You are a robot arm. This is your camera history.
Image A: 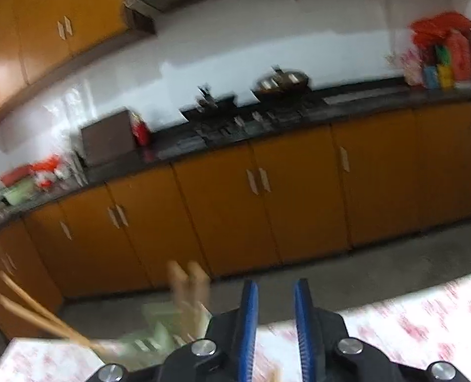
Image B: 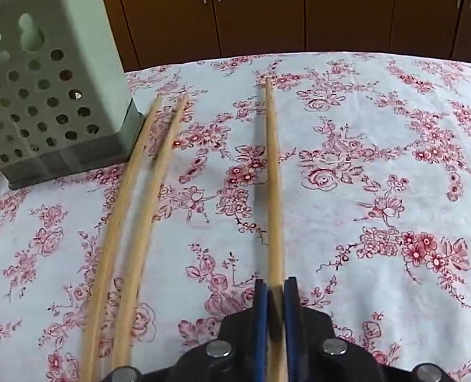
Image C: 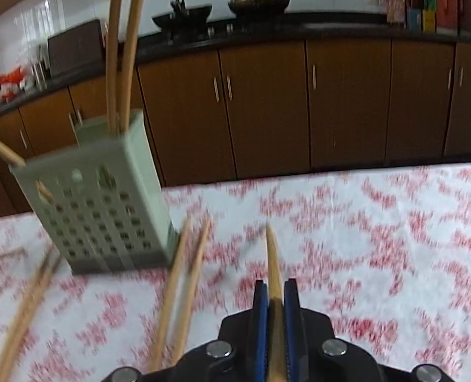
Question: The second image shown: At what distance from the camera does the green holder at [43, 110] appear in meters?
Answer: 0.16 metres.

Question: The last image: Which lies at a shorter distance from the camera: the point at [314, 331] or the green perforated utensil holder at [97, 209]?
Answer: The point at [314, 331].

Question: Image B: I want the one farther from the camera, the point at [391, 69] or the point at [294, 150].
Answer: The point at [391, 69].

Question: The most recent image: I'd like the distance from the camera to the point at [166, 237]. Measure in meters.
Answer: 0.29 metres.

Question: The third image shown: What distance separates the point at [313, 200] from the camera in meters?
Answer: 0.36 metres.

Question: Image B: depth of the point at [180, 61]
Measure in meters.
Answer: 1.29 metres.

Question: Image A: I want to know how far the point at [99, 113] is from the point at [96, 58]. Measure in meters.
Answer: 0.39 metres.

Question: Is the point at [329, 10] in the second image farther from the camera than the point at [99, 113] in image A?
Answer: No.

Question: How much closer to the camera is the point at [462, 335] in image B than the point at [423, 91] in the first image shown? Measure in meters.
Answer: 1.30 metres.

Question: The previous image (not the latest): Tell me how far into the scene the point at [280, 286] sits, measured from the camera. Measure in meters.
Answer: 0.13 metres.

